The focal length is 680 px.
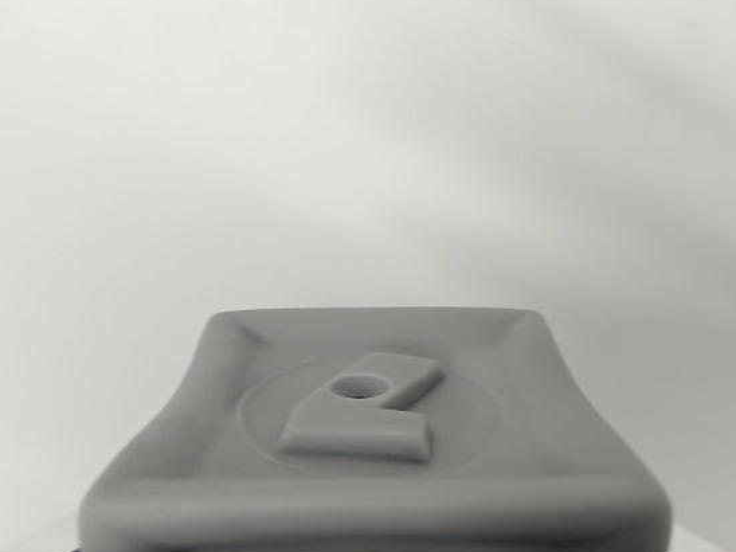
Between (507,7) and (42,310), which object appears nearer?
(507,7)

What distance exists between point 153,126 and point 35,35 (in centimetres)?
4.5

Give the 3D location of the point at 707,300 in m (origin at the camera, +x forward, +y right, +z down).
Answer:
(0.241, 0.121, 0.009)

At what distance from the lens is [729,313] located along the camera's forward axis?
242mm

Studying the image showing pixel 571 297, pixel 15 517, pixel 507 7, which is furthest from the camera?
pixel 15 517

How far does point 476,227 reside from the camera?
236mm

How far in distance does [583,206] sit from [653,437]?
0.094m

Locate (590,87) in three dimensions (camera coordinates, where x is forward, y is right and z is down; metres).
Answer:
(0.223, 0.073, -0.062)

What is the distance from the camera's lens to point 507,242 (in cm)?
23.7

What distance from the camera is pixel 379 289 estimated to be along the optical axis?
0.799 feet

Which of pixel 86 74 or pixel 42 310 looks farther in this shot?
pixel 42 310

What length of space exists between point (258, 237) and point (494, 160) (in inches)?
3.38

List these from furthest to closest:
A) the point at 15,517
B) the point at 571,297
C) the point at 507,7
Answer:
the point at 15,517, the point at 571,297, the point at 507,7

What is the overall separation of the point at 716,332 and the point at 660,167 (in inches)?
2.56

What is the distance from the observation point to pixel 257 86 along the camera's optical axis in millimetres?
226

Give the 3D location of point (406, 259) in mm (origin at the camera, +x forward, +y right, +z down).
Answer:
(240, 14, -6)

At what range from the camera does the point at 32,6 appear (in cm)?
22.2

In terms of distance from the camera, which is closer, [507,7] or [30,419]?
[507,7]

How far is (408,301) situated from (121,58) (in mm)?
125

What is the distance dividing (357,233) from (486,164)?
5.0cm

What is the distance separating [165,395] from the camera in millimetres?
257

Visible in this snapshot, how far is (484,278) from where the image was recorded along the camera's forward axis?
0.792ft

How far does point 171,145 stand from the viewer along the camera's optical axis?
0.232 metres
